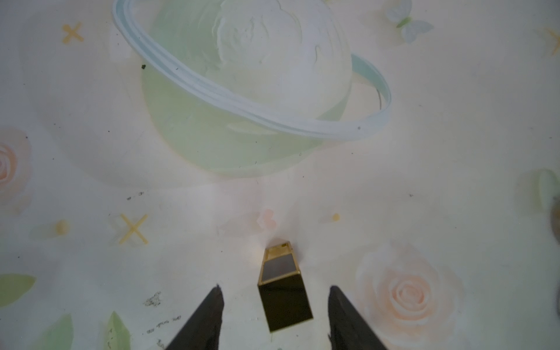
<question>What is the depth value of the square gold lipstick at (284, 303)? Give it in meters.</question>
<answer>0.098</answer>
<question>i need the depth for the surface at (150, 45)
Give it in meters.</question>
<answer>0.187</answer>
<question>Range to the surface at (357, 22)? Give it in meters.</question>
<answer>0.189</answer>
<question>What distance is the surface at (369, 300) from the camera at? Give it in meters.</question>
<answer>0.168</answer>
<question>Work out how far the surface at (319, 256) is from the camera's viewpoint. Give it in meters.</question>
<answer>0.171</answer>
